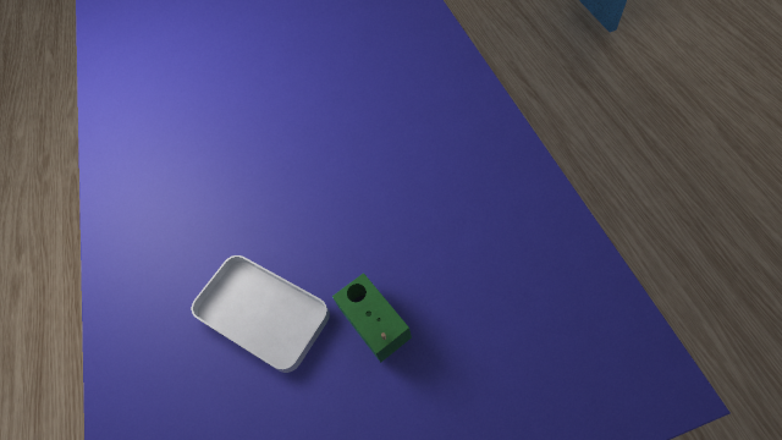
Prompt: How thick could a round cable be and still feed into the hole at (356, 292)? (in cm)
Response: 3 cm

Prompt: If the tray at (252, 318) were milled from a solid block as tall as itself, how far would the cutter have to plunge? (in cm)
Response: 2 cm

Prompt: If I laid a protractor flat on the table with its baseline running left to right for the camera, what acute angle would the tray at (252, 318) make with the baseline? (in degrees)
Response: 30 deg

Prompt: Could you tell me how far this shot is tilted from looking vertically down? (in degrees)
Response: 31 deg

